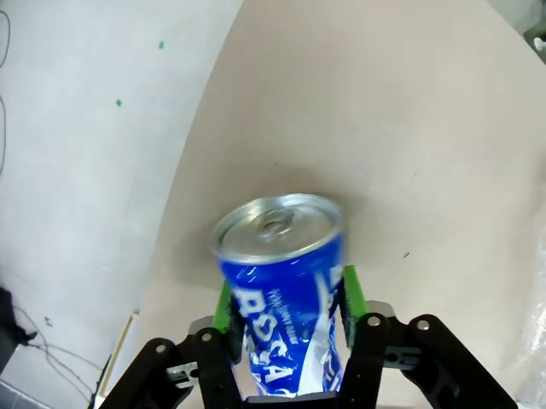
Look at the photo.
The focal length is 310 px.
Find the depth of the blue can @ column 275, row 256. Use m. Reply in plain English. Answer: The blue can @ column 275, row 256 sits 0.118 meters from the camera.
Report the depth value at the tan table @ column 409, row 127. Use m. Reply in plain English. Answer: From the viewpoint of this photo, the tan table @ column 409, row 127 is 0.135 meters away.
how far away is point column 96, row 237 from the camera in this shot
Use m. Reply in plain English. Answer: The distance between the camera and point column 96, row 237 comes out to 1.135 meters.
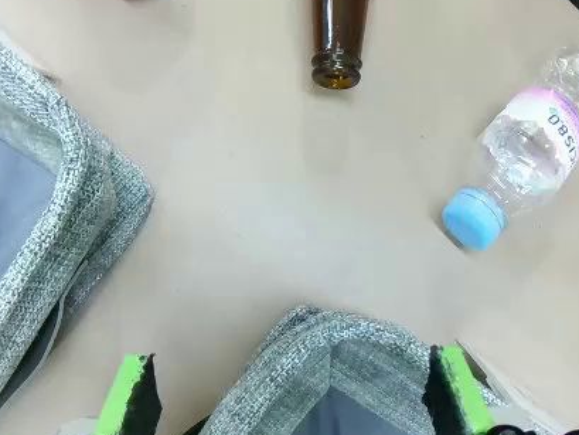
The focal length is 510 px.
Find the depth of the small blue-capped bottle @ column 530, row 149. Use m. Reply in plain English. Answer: The small blue-capped bottle @ column 530, row 149 sits 0.296 meters from the camera.
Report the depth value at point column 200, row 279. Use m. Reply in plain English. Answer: From the viewpoint of this photo, point column 200, row 279 is 0.260 meters away.
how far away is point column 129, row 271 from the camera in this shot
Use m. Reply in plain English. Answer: The distance between the camera and point column 129, row 271 comes out to 0.255 meters.
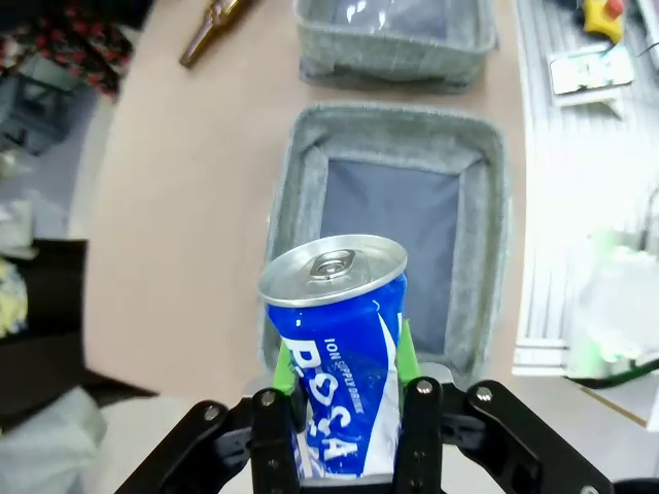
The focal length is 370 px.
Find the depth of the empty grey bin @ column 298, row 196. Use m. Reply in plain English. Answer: The empty grey bin @ column 298, row 196 sits 0.425 meters from the camera.
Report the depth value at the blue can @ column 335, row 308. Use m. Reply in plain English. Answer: From the viewpoint of this photo, the blue can @ column 335, row 308 is 0.115 meters away.
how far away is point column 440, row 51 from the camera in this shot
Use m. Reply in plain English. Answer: The distance between the camera and point column 440, row 51 comes out to 0.339 meters.
